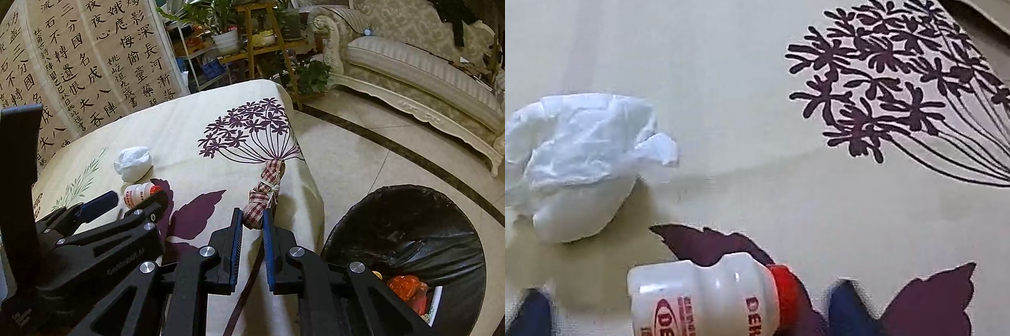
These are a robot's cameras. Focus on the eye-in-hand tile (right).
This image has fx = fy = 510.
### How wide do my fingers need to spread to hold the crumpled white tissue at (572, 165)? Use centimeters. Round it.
5

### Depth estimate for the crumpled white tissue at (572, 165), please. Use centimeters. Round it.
13

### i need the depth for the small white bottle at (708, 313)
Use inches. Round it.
4

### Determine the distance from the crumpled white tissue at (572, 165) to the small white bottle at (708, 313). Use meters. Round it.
0.05

